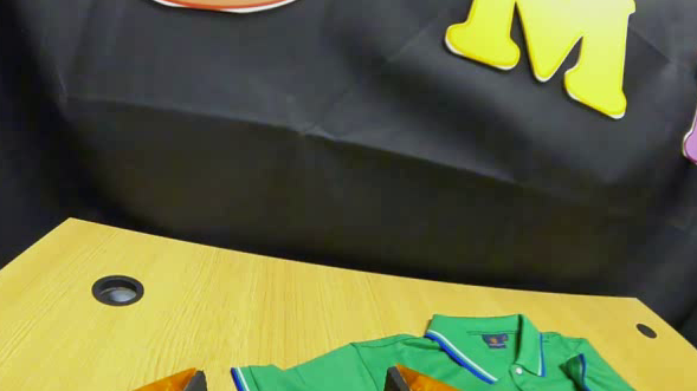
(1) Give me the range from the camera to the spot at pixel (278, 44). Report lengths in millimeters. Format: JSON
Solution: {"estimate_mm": 415}
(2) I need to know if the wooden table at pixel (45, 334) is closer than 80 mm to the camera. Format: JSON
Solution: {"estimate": false}
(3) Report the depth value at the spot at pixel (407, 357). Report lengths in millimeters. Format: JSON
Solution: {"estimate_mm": 332}
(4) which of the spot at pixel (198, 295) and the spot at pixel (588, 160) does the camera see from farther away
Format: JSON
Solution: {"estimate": "spot at pixel (588, 160)"}
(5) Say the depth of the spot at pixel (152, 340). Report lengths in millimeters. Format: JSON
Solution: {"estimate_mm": 256}
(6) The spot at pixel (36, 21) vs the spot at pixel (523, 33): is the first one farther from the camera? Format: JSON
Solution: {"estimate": false}
